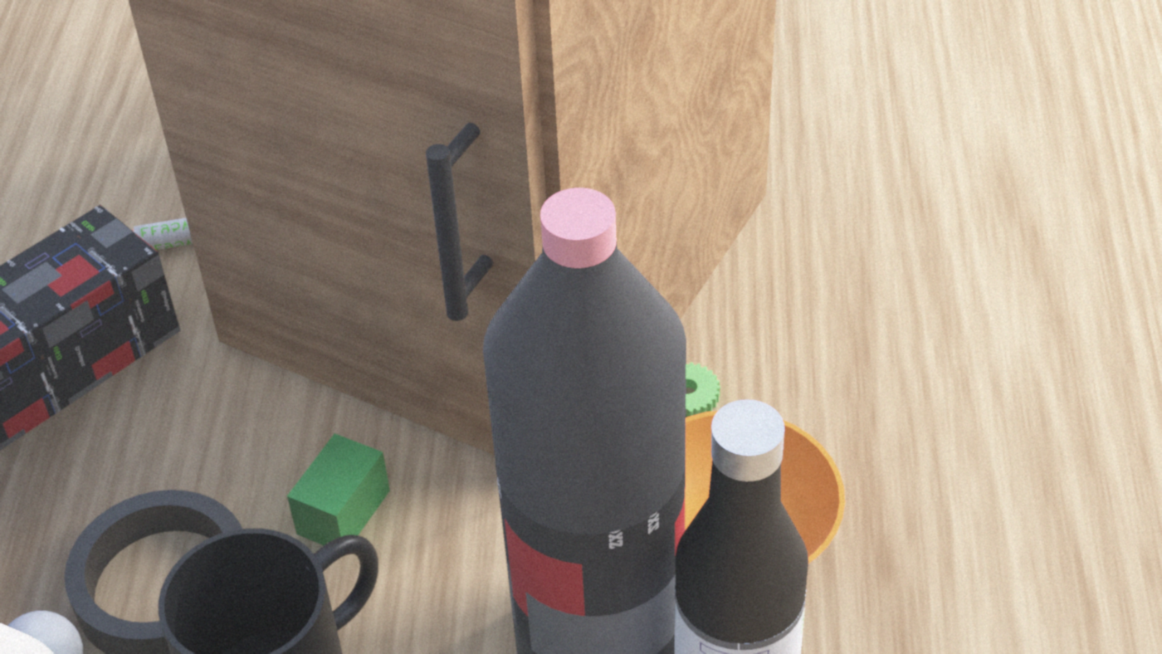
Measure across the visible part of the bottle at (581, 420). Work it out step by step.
Actual size ~ 8.5 cm
Endpoints: (490, 420), (685, 420)
Size in pixels = 685 - 490 = 195 px
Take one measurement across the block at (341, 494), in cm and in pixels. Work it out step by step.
Actual size ~ 4.4 cm
Endpoints: (307, 469), (370, 516)
Size in pixels = sqrt((370 - 307)**2 + (516 - 469)**2) = 79 px
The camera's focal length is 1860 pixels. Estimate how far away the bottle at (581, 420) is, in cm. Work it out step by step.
Distance from the camera = focal length * actual size / size in pixels = 1860 * 8.5 / 195 = 81.1 cm
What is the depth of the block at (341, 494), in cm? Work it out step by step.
Distance from the camera = focal length * actual size / size in pixels = 1860 * 4.4 / 79 = 103.6 cm
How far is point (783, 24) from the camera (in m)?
1.318
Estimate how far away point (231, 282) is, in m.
1.072
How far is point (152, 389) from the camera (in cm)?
110.5
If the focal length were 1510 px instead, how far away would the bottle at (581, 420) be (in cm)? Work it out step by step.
Distance from the camera = focal length * actual size / size in pixels = 1510 * 8.5 / 195 = 65.8 cm
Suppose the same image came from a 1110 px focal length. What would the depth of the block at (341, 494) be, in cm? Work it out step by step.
Distance from the camera = focal length * actual size / size in pixels = 1110 * 4.4 / 79 = 61.8 cm
